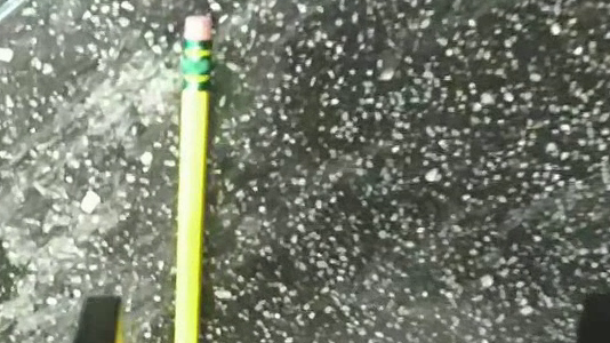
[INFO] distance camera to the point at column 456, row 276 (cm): 27
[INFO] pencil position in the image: column 189, row 250
